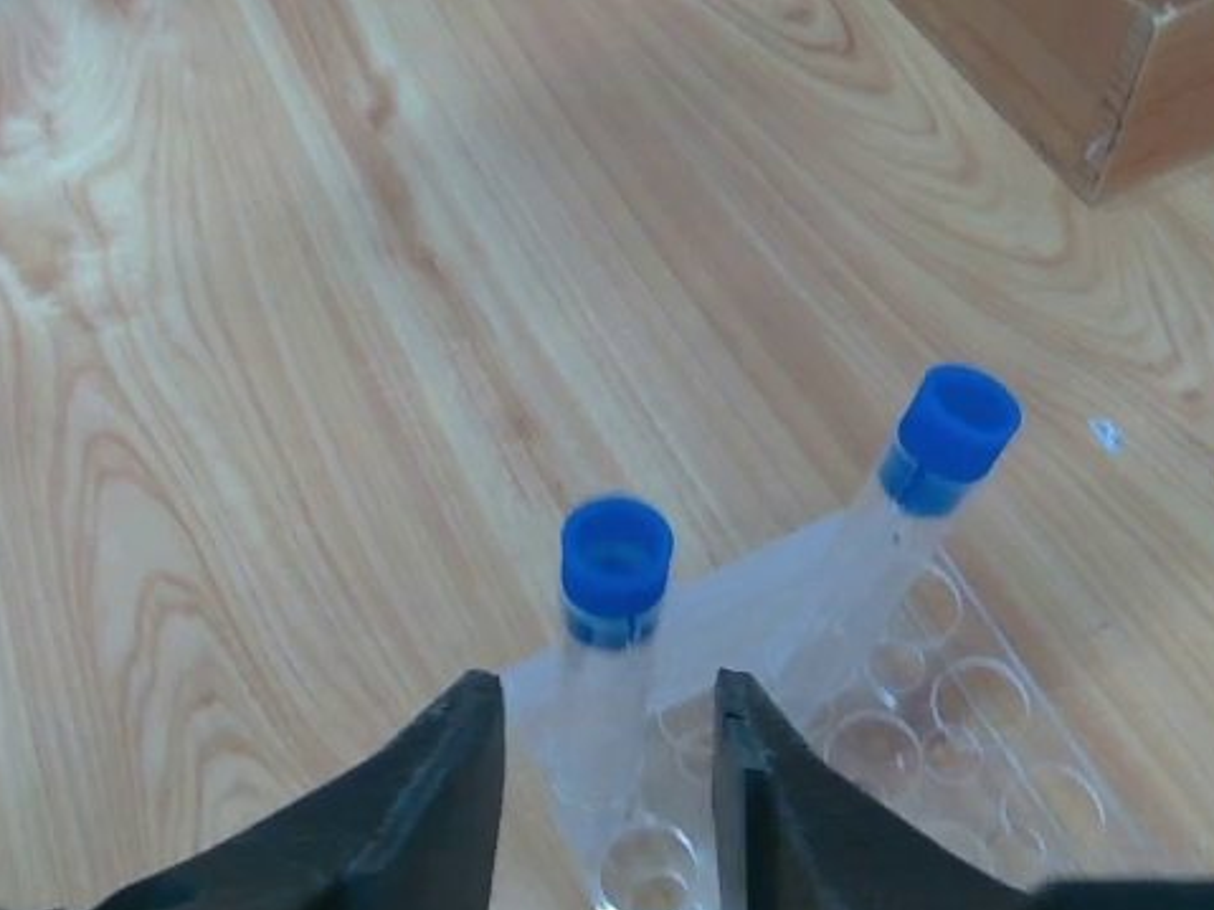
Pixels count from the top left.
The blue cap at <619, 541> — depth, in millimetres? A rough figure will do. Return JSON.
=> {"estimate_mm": 122}
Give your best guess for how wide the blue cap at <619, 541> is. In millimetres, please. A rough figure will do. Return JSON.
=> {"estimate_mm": 12}
